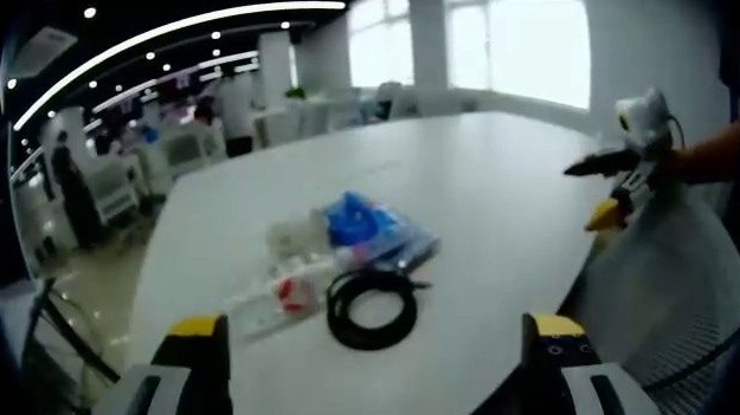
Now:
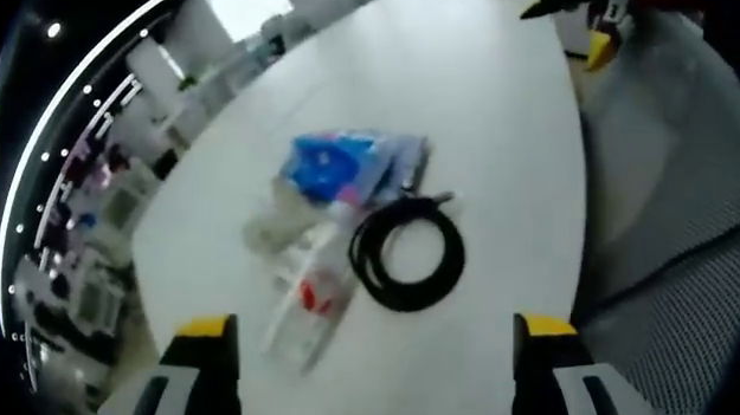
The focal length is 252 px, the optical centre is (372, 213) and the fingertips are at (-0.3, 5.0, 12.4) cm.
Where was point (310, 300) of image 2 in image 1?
[285, 295]
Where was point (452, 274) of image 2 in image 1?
[391, 339]
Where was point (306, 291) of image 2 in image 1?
[286, 287]
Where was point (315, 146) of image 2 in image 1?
[357, 205]
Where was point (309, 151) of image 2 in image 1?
[351, 206]
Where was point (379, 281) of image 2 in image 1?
[339, 315]
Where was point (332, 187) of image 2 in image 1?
[350, 238]
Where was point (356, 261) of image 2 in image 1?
[332, 296]
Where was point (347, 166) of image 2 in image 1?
[370, 230]
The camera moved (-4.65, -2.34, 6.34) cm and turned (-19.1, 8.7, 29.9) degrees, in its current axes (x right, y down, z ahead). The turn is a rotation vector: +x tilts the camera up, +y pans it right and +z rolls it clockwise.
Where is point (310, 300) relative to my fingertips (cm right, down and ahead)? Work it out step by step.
Same point in image 1: (285, 295)
Lens distortion: too large to triangulate
Depth: about 20.4 cm
Right of the camera: about -5.4 cm
Down from the camera: about 7.6 cm
From the fingertips = (right, down, depth) - fingertips = (-5.4, 7.6, 20.4) - (-0.3, 5.0, 12.4) = (-5.1, 2.6, 8.0) cm
Would closing now pinch that exact spot? no
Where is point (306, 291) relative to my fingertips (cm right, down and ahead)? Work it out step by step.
Same point in image 1: (286, 287)
Lens distortion: too large to triangulate
Depth: about 20.4 cm
Right of the camera: about -5.7 cm
Down from the camera: about 6.7 cm
From the fingertips = (right, down, depth) - fingertips = (-5.7, 6.7, 20.4) - (-0.3, 5.0, 12.4) = (-5.4, 1.7, 8.0) cm
Would closing now pinch that exact spot? no
